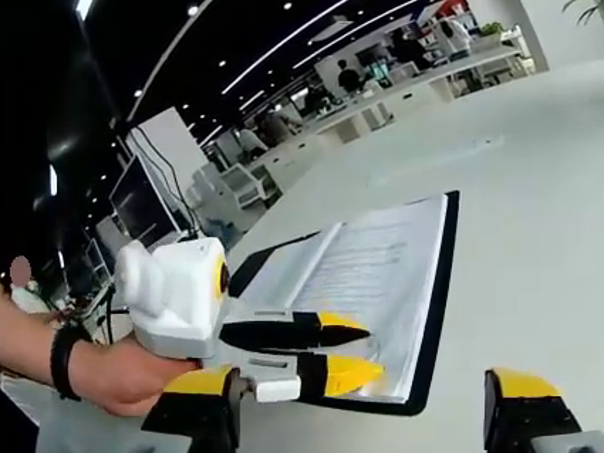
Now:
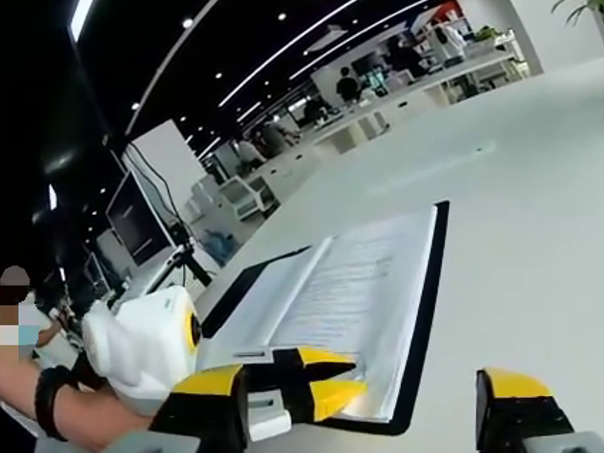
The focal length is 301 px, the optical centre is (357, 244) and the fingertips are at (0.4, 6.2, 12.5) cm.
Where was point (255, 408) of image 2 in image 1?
[269, 367]
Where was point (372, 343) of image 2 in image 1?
[386, 326]
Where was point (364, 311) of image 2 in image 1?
[377, 295]
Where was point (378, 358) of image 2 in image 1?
[392, 341]
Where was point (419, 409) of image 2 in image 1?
[434, 393]
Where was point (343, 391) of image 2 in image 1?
[357, 368]
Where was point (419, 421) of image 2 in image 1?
[434, 404]
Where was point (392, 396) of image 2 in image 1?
[408, 378]
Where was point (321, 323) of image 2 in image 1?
[334, 305]
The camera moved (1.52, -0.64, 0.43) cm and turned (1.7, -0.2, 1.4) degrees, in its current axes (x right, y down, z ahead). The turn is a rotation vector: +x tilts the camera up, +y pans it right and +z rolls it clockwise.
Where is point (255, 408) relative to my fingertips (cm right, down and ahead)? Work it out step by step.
Match in image 1: (269, 367)
Lens distortion: too large to triangulate
Depth: about 17.5 cm
Right of the camera: about -7.0 cm
Down from the camera: about 11.2 cm
Offset = (right, down, depth) - fingertips = (-7.0, 11.2, 17.5) - (0.4, 6.2, 12.5) = (-7.4, 5.0, 5.0) cm
Would the fingertips close on that exact spot? no
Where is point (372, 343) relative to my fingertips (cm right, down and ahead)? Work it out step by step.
Match in image 1: (386, 326)
Lens distortion: small
With the camera's turn undone = (386, 326) rotated by (-1.7, 0.2, -1.4) degrees = (389, 335)
Parallax in x = 389 - 372 = 17 px
Pixels from centre = 389 - 357 = 32 px
Depth = (focal length * move right - pixels from centre * move ahead) / parallax = (301 * 1.52 - 32 * 0.43) / 17 = (457.52 - 13.76) / 17 = 443.76 / 17 = 26.1 cm
Right of the camera: about 1.3 cm
Down from the camera: about 8.9 cm
Offset = (right, down, depth) - fingertips = (1.3, 8.9, 26.1) - (0.4, 6.2, 12.5) = (0.9, 2.7, 13.6) cm
Would the fingertips close on that exact spot? no
